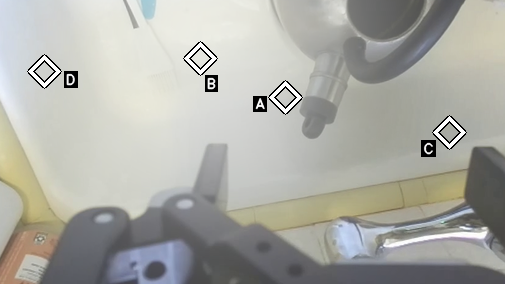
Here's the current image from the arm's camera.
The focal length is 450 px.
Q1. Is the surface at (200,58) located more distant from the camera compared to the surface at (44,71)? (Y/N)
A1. Y.

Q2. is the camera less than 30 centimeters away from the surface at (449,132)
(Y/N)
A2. N.

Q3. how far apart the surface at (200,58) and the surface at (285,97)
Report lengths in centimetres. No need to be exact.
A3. 11

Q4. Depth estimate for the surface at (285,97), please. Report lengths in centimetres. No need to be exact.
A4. 56

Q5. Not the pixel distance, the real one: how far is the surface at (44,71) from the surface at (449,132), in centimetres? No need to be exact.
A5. 42

